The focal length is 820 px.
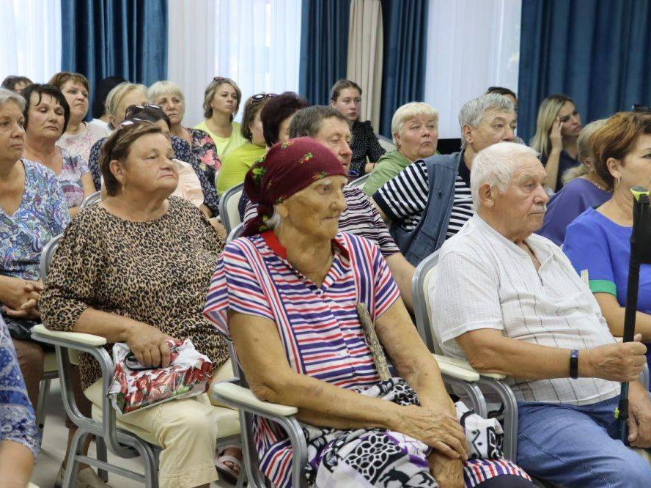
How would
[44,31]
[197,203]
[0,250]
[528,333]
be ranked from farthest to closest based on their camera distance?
[44,31]
[197,203]
[0,250]
[528,333]

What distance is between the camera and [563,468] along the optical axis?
1998 millimetres

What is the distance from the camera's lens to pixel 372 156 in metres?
6.05

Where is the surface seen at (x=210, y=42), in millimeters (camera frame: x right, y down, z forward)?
(-932, -1624, 6589)

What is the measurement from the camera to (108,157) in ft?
8.67

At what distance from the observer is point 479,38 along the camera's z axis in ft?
25.7

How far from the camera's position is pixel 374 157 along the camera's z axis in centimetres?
604

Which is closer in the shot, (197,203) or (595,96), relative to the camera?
(197,203)

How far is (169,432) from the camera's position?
2165mm

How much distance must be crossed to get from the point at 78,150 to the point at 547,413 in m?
3.47

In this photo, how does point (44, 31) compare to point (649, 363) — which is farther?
point (44, 31)

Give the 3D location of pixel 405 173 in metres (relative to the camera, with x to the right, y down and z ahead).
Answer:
(0.32, -0.28, 3.25)

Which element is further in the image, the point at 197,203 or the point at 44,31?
the point at 44,31

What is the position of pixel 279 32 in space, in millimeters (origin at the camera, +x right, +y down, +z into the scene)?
(-394, -1817, 7009)

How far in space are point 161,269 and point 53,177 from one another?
2.99ft

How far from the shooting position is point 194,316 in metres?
2.51

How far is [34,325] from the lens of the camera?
2.67m

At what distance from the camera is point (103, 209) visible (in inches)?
98.4

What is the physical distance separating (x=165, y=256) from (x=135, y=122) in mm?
509

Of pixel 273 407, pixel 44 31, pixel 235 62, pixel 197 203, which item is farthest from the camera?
pixel 235 62

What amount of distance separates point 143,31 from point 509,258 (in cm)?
456

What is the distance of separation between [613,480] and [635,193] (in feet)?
2.32

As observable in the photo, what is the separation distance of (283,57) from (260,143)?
3130mm
